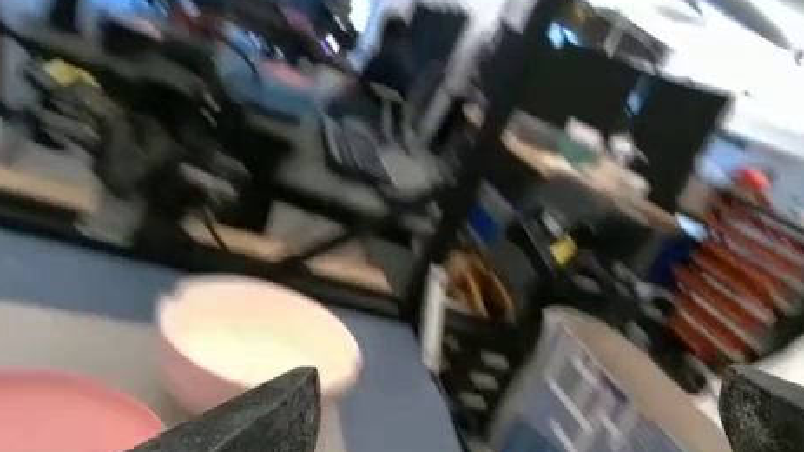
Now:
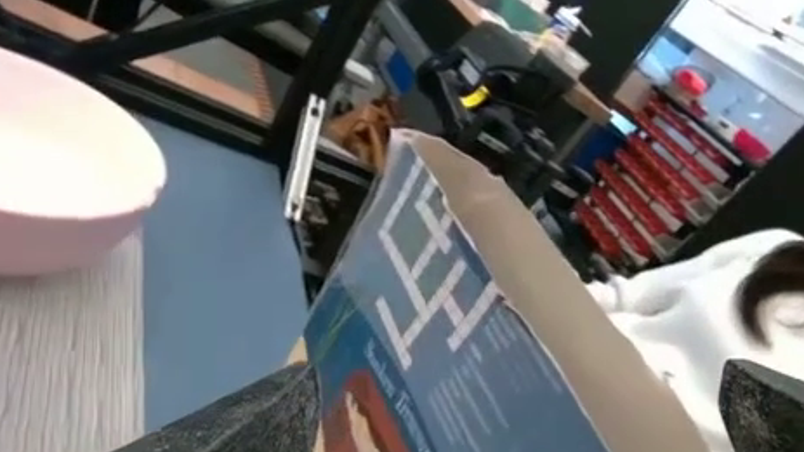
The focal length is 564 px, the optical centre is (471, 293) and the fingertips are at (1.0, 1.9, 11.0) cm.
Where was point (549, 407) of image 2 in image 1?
out of view
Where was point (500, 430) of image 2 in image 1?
out of view
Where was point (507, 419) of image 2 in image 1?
out of view
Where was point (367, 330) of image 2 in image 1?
[549, 446]
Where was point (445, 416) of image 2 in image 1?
out of view
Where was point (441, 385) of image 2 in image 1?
out of view
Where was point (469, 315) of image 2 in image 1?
[622, 427]
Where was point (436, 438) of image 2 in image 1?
out of view
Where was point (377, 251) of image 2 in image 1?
[546, 391]
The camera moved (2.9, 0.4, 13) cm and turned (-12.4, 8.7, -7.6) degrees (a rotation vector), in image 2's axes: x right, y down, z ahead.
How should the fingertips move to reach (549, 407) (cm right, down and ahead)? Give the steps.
In image 1: out of view, so can't triangulate
Estimated depth ≈ 16.3 cm
Right of the camera = (x − centre x) × depth / focal length = (549 − 471) × 16.3 / 564 = 2.3 cm
Down from the camera = (y − centre y) × depth / focal length = (407 − 293) × 16.3 / 564 = 3.3 cm
From the fingertips = (right, down, depth) − fingertips = (2.3, 3.3, 16.3) − (1.0, 1.9, 11.0) = (1.3, 1.4, 5.3) cm
Between the fingers? no
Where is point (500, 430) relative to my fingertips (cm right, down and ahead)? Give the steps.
In image 1: out of view, so can't triangulate
Estimated depth ≈ 17.6 cm
Right of the camera = (x − centre x) × depth / focal length = (500 − 471) × 17.6 / 564 = 0.9 cm
Down from the camera = (y − centre y) × depth / focal length = (430 − 293) × 17.6 / 564 = 4.3 cm
From the fingertips = (right, down, depth) − fingertips = (0.9, 4.3, 17.6) − (1.0, 1.9, 11.0) = (-0.1, 2.4, 6.6) cm
Between the fingers? no
